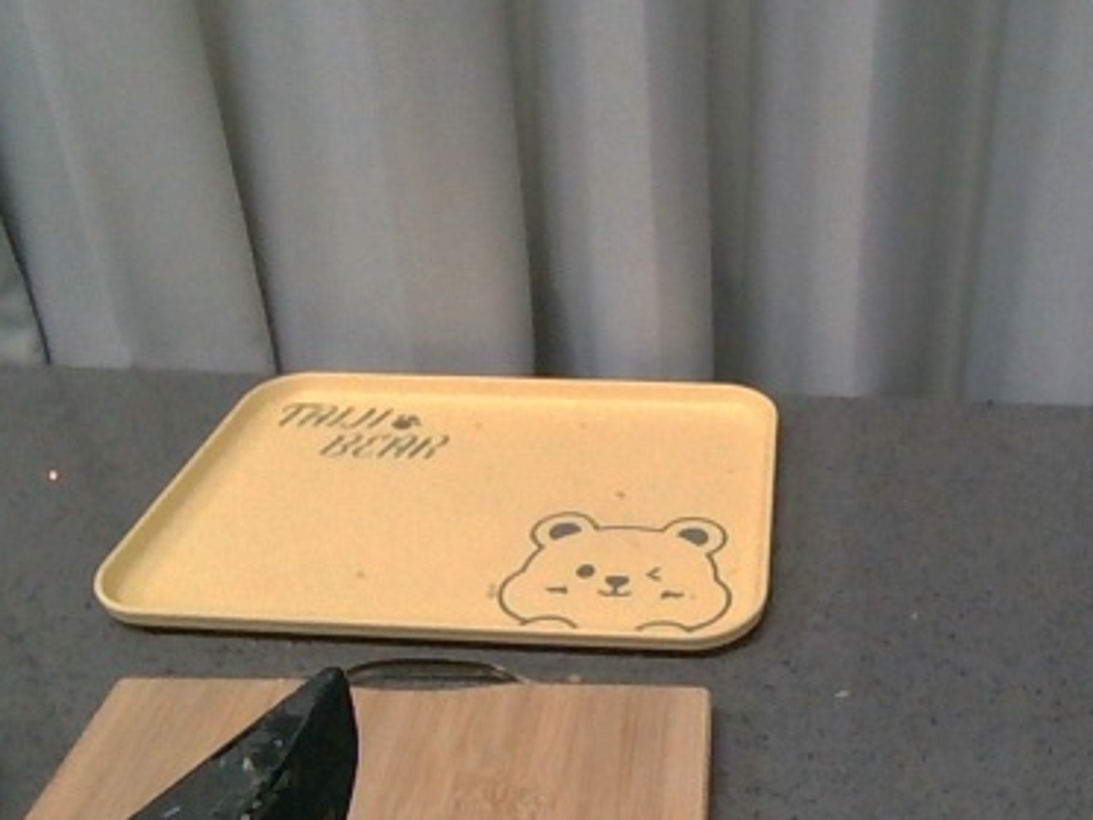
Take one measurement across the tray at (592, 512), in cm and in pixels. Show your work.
Real span ≈ 31.6 cm
Opposite edges: (156, 500), (770, 519)
Span in the image = √((770 - 156)² + (519 - 500)²) = 614 px
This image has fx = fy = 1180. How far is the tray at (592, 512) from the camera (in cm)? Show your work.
Distance from the camera = focal length · real span / span in the image = 1180 · 31.6 / 614 = 60.7 cm
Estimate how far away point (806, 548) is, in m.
0.582
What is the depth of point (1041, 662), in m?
0.505
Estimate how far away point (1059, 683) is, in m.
0.494
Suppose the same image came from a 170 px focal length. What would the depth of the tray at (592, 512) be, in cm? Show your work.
Distance from the camera = focal length · real span / span in the image = 170 · 31.6 / 614 = 8.7 cm
